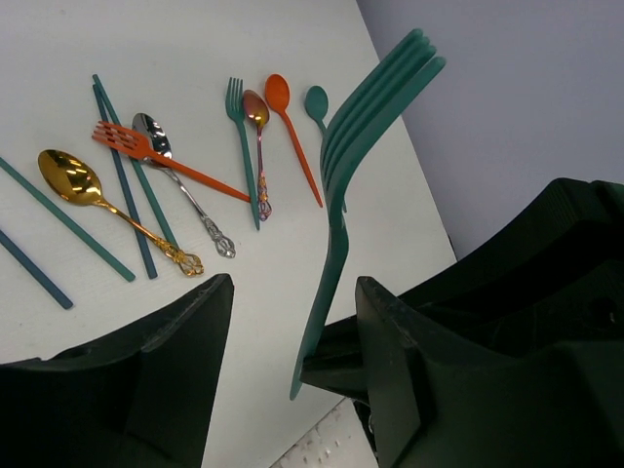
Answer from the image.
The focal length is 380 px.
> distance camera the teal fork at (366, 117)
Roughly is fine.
The teal fork at (366, 117) has a depth from the camera of 10 centimetres.
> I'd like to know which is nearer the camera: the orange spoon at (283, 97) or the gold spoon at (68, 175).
From the camera's viewpoint, the closer of the orange spoon at (283, 97) and the gold spoon at (68, 175) is the gold spoon.
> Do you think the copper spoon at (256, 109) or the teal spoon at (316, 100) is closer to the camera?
Of the copper spoon at (256, 109) and the teal spoon at (316, 100), nearest the camera position is the copper spoon.
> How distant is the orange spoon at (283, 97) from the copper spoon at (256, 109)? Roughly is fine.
The direct distance between the copper spoon at (256, 109) and the orange spoon at (283, 97) works out to 5 centimetres.
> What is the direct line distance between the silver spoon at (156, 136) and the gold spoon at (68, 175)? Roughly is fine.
The vector from the silver spoon at (156, 136) to the gold spoon at (68, 175) has a length of 9 centimetres.
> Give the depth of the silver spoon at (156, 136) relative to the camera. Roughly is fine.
The camera is separated from the silver spoon at (156, 136) by 36 centimetres.
